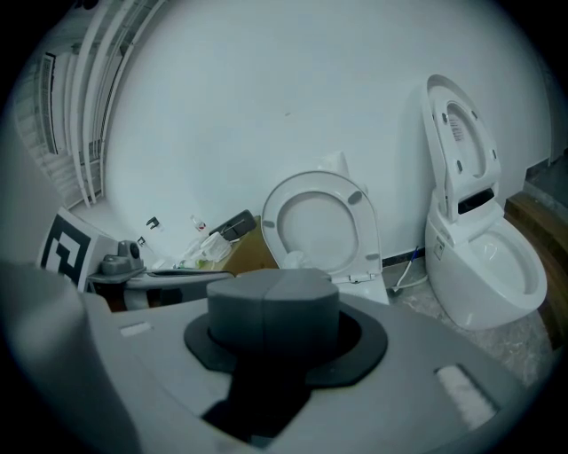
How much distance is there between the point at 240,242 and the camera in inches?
23.47

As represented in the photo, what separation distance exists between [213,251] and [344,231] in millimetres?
513

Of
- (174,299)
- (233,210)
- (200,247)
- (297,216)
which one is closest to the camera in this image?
(174,299)

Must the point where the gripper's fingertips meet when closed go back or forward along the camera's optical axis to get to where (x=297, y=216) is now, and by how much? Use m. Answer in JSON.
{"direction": "forward", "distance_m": 0.292}

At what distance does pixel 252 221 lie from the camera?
0.652 m

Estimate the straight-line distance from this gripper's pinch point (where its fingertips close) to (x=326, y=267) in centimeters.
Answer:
39.0

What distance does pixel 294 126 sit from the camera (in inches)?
19.56

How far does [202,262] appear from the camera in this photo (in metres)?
0.584

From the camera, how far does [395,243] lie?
2.212ft

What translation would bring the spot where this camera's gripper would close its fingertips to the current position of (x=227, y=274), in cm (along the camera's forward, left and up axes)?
(2.3, 5.5, 0.0)

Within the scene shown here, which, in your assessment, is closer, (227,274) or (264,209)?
(227,274)

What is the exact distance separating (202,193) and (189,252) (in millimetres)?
387

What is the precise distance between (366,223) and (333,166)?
17.7cm

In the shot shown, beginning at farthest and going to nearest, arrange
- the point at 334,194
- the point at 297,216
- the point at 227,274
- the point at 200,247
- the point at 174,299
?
the point at 200,247 → the point at 297,216 → the point at 334,194 → the point at 227,274 → the point at 174,299

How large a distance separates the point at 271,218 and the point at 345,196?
0.225m

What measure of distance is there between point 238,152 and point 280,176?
0.818ft

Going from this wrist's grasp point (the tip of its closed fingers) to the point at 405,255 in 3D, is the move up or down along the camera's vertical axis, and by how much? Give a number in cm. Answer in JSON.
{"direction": "down", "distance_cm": 15.2}

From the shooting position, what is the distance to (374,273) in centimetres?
38.6

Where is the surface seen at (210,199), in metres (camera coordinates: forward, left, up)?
(0.793, 0.492, 0.166)

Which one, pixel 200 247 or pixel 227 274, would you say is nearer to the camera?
pixel 227 274

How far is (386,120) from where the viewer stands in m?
0.390

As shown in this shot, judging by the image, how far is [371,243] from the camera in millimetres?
347

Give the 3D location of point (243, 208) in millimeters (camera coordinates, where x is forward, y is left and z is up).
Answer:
(777, 258, 95)

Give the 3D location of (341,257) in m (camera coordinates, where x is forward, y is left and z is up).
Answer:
(0.417, -0.181, -0.110)

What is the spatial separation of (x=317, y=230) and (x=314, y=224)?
1.9cm

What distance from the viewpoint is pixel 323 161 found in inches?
13.81

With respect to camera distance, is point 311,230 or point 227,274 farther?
point 311,230
